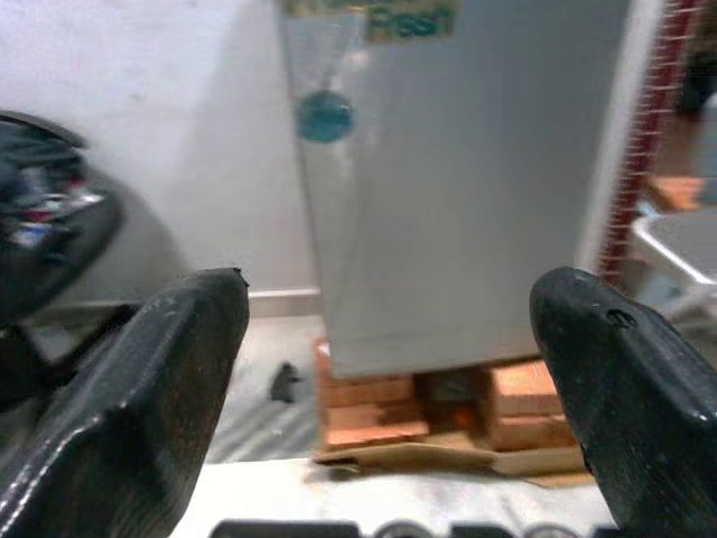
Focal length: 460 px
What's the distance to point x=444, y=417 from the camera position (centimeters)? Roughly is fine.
99 centimetres
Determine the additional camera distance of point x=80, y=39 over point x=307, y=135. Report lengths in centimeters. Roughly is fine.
34 centimetres
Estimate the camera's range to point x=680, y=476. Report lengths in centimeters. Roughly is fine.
6 centimetres
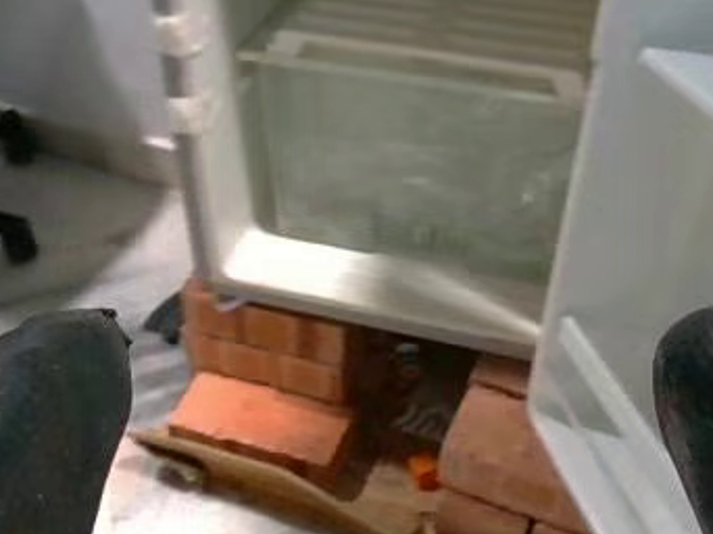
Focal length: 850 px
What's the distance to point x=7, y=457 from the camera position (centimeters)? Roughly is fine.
7 centimetres
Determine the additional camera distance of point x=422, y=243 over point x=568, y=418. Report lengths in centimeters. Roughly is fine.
24 centimetres
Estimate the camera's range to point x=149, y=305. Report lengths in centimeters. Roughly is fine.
122 centimetres
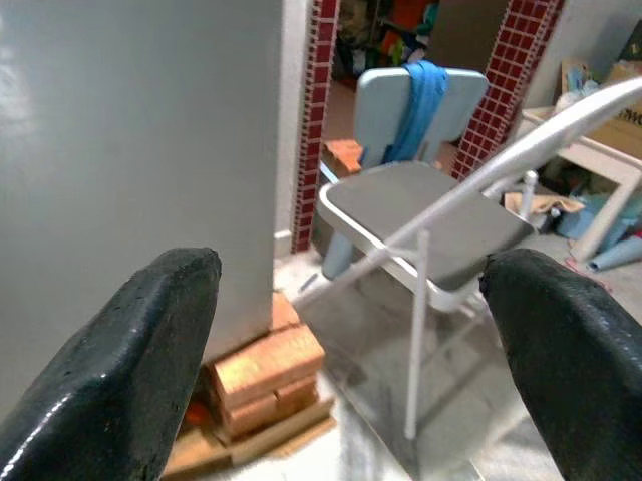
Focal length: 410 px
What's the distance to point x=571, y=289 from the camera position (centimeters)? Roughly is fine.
7 centimetres
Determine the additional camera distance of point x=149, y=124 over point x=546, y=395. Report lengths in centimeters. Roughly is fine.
37 centimetres
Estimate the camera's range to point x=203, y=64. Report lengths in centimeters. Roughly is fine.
45 centimetres
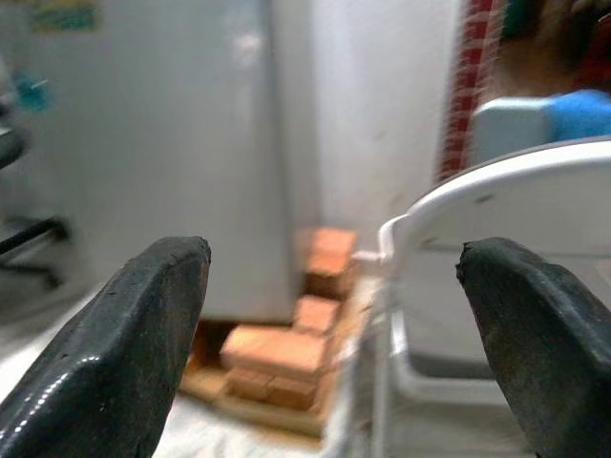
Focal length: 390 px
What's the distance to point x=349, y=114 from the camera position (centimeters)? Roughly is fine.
96 centimetres
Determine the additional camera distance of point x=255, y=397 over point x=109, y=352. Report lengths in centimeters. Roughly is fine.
79 centimetres
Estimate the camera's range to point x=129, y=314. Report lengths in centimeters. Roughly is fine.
6 centimetres
